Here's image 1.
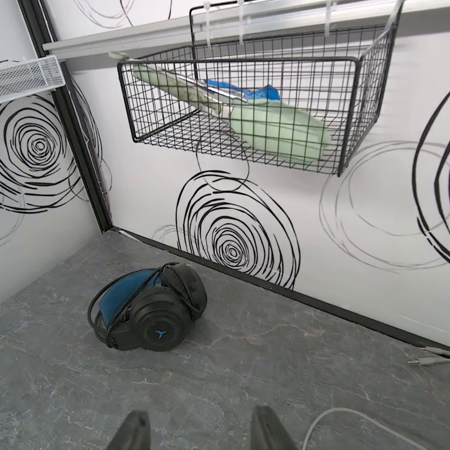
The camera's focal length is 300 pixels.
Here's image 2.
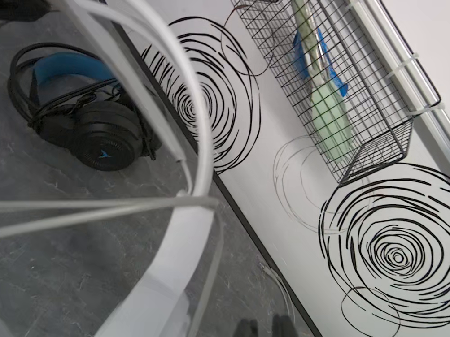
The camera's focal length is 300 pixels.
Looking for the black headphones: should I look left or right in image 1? Left.
